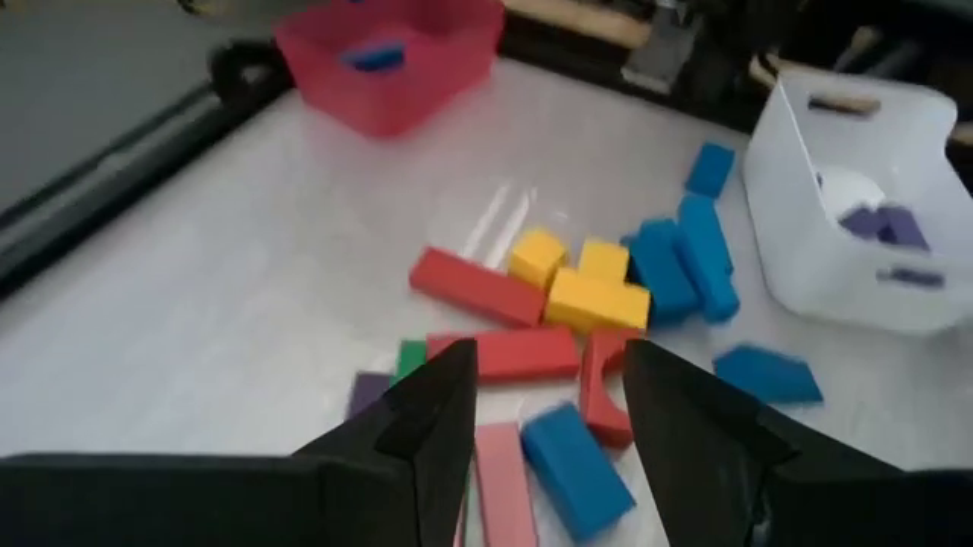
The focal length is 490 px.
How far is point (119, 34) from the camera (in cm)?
228.9
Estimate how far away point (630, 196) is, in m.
0.408
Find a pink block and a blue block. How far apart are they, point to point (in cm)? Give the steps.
Pink block: pixel (502, 474), depth ~ 25.0 cm
Blue block: pixel (578, 467), depth ~ 24.3 cm
Difference in the image plane ~ 3.8 cm
Depth difference = 25.0 - 24.3 = 0.7 cm
Distance = sqrt(difference in the image plane**2 + depth difference**2) = sqrt(3.8**2 + 0.7**2) = 3.9 cm
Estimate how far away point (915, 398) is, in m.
0.312
